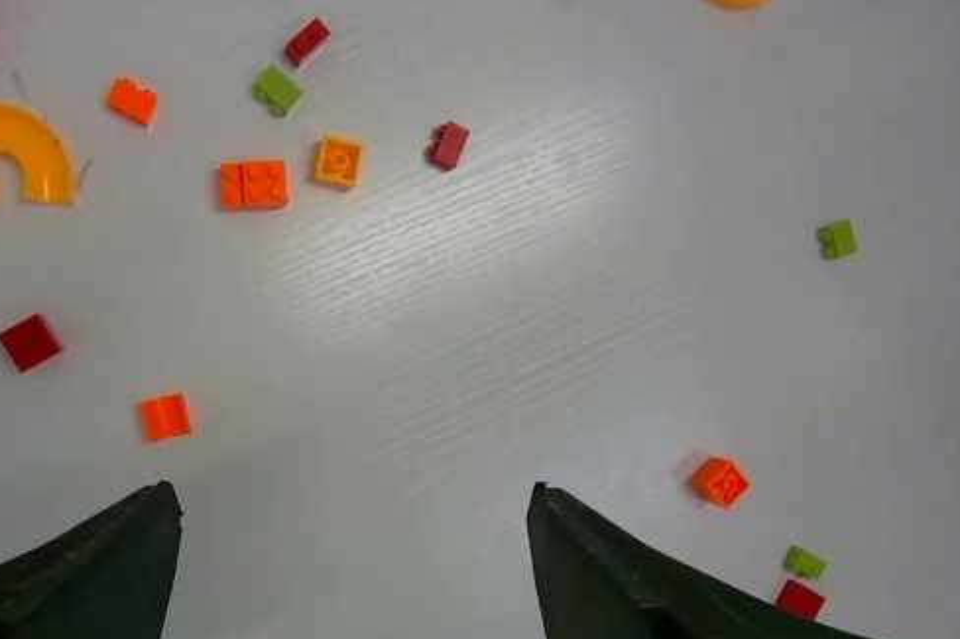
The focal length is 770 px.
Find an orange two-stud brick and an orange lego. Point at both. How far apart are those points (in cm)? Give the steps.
Orange two-stud brick: at (166, 415), depth: about 29.1 cm
Orange lego: at (720, 484), depth: about 34.3 cm
Gap across the image: about 23.5 cm
Depth gap = 34.3 - 29.1 = 5.2 cm
Distance = sqrt(gap across the image^2 + depth gap^2) = sqrt(23.5^2 + 5.2^2) = 24.1 cm
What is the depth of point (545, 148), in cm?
31.8
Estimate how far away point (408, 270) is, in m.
0.311
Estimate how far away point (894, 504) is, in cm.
37.8
